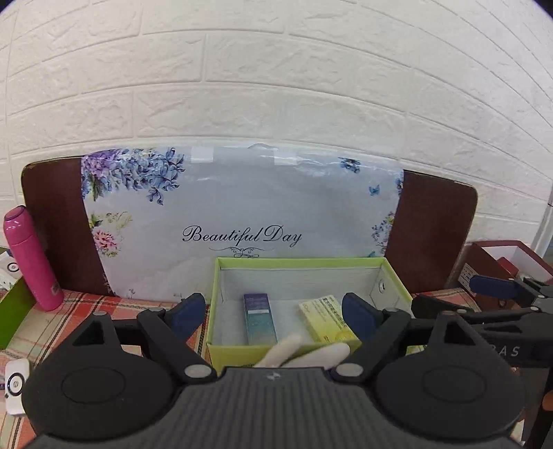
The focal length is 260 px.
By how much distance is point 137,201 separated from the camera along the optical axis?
0.320m

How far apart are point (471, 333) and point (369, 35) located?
377 mm

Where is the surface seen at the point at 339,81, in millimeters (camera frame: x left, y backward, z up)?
(-91, -297, 207)

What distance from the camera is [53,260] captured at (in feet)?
1.157

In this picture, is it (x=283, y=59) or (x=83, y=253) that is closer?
(x=283, y=59)

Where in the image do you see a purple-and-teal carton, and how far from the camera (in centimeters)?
(260, 318), 36.6 centimeters

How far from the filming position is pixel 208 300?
41.8 cm

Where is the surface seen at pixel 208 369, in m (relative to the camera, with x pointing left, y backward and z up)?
(0.017, -0.061, -0.036)

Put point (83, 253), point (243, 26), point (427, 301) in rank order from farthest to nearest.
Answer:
point (83, 253) → point (243, 26) → point (427, 301)

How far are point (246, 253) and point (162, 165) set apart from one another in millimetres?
176

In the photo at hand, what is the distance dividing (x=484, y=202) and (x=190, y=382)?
0.615 metres

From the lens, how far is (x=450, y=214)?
0.394 m

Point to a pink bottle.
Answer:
(31, 259)

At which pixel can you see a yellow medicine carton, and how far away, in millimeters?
[327,318], 375 millimeters

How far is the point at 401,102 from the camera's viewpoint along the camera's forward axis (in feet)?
1.034

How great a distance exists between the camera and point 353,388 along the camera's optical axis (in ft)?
0.172

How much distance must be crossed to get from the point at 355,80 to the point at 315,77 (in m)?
0.058

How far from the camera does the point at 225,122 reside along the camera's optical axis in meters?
0.312

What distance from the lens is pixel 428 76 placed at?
0.293 m

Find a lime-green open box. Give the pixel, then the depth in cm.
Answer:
(297, 263), 39.1 cm

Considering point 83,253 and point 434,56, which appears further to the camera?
point 83,253
